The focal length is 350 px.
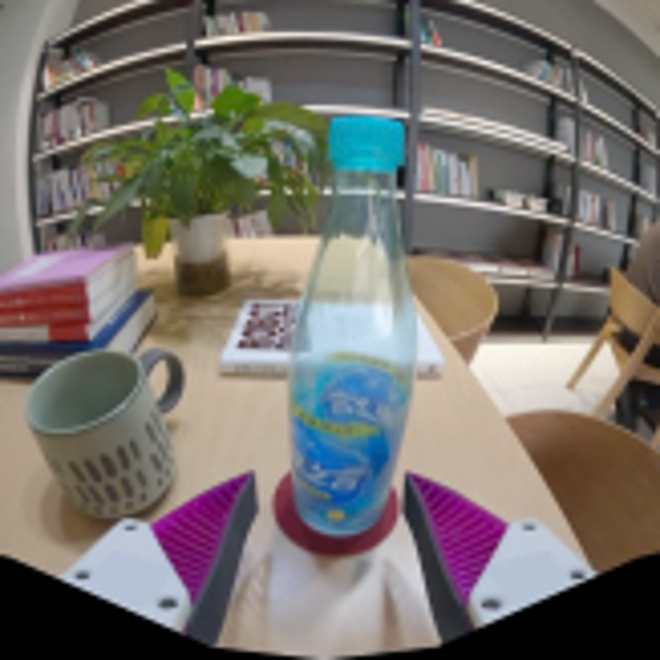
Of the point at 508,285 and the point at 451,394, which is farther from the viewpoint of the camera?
the point at 508,285

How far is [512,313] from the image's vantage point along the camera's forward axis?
231.4cm

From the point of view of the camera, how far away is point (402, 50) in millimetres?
1348

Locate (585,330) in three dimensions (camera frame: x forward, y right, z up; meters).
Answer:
(2.129, 1.901, 0.014)

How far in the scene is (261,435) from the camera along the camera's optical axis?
0.939 ft

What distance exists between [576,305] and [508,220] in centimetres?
98.5

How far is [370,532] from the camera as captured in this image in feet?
0.664

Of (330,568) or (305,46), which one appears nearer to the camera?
(330,568)

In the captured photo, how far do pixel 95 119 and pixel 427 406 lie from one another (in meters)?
2.146

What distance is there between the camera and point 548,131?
1.676 meters

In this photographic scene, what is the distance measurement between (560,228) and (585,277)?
48.7cm

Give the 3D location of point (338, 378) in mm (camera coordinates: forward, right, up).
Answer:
(148, 3, -20)

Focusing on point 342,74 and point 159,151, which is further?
point 342,74

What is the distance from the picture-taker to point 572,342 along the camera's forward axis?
205.4cm

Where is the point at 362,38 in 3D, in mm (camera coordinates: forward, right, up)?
(1225, 158, 1378)

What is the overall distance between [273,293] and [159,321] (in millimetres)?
190

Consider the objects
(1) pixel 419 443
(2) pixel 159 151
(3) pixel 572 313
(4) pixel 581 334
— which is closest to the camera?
(1) pixel 419 443

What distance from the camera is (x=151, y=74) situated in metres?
1.412

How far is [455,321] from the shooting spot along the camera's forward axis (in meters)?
0.782

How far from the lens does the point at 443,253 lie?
1966 millimetres

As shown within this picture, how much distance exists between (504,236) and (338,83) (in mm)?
1388

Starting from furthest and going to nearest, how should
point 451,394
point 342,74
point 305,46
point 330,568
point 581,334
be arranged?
point 581,334
point 342,74
point 305,46
point 451,394
point 330,568

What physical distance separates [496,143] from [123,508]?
7.481ft
